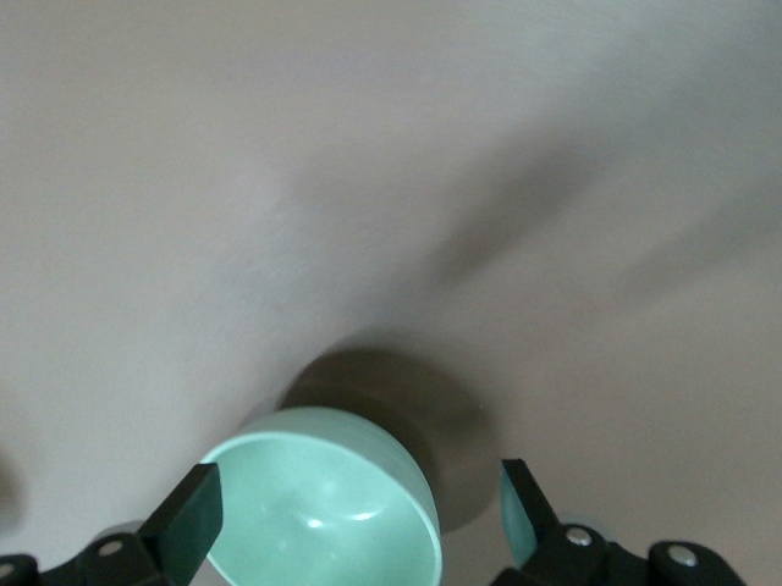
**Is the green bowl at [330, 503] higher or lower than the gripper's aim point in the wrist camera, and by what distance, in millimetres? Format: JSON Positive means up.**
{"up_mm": -74}

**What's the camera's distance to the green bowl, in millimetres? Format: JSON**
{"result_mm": 273}

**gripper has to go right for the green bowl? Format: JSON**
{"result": false}

